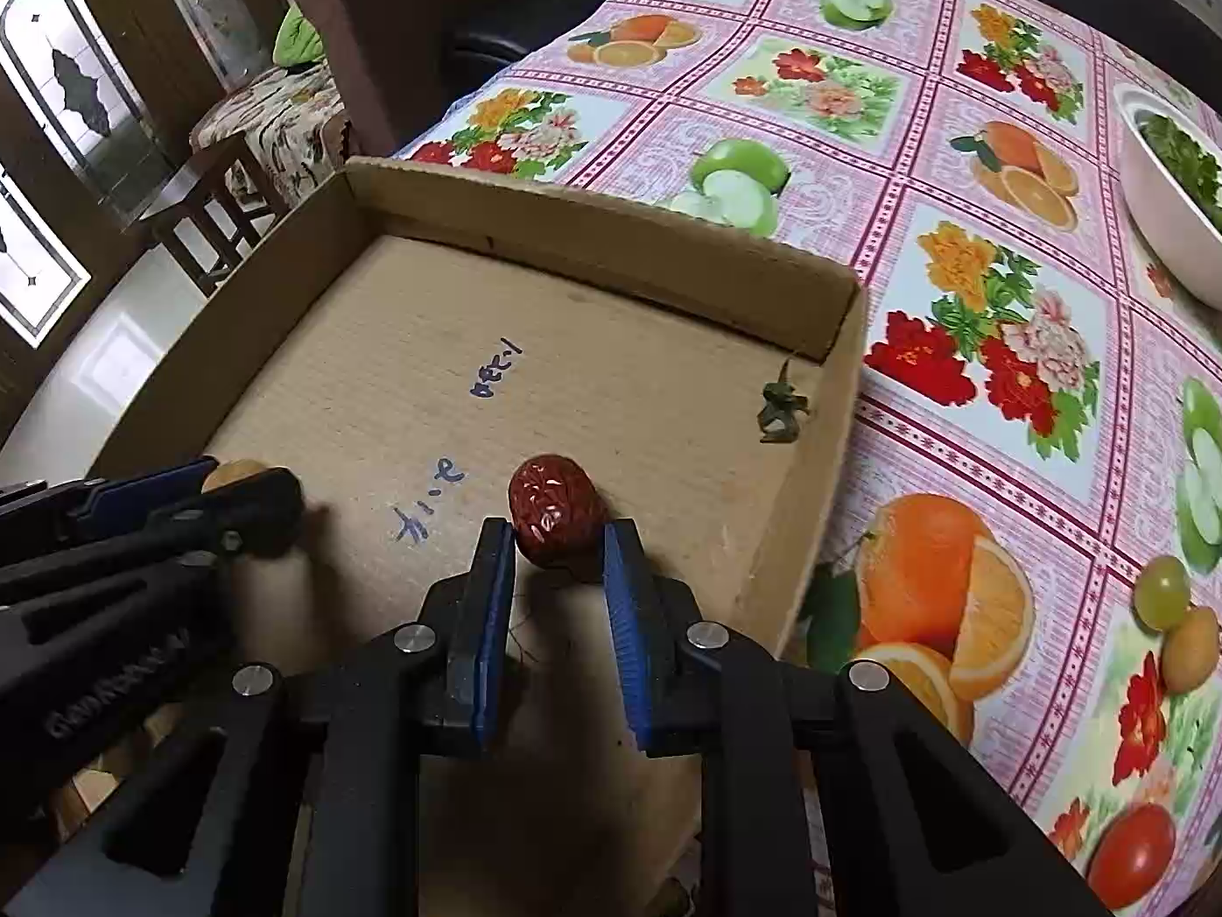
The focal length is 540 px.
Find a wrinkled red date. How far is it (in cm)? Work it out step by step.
Pixel: (556, 506)
Endpoints: (538, 456), (571, 557)
Size in the image = sqrt((571 - 538)^2 + (557 - 456)^2) = 106 px
Physical size ≈ 2.5 cm
Distance = focal length * physical size / size in the image = 540 * 2.5 / 106 = 12.7 cm
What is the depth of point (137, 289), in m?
2.011
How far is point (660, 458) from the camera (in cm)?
14.5
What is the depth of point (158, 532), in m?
0.087
